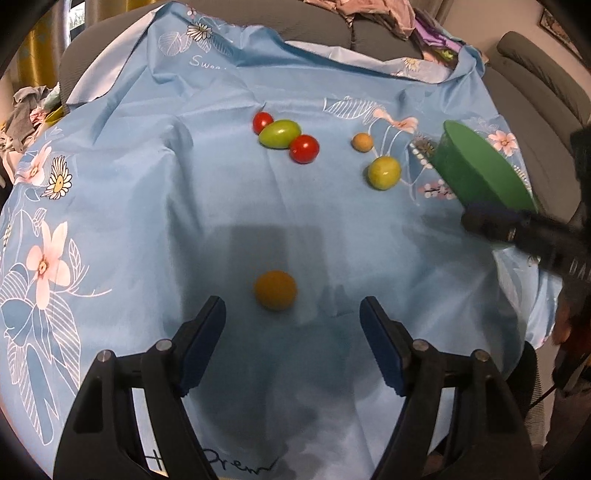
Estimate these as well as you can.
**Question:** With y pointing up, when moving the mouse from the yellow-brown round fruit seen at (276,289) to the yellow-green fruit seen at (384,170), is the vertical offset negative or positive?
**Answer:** positive

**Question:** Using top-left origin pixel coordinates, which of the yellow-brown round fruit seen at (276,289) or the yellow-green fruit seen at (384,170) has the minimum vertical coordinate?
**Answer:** the yellow-green fruit

